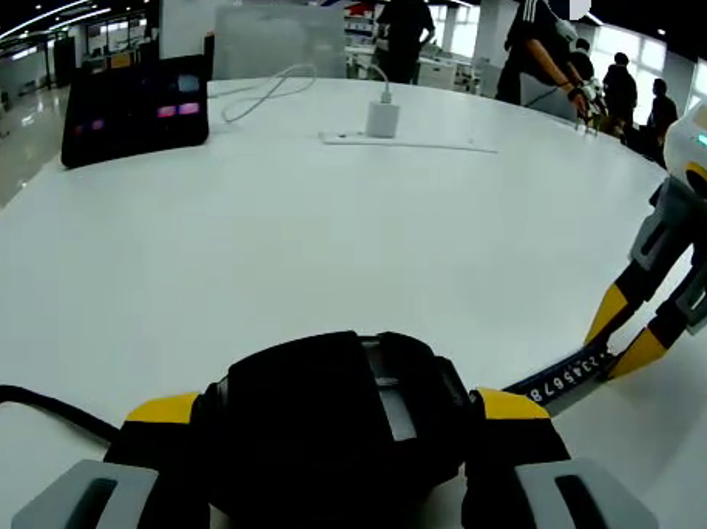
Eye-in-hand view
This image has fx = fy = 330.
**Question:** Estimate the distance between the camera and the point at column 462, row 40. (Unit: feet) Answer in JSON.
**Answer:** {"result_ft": 15.6}

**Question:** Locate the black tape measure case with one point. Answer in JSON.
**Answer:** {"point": [324, 471]}

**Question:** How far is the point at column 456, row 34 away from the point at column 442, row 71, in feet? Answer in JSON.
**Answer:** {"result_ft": 7.9}

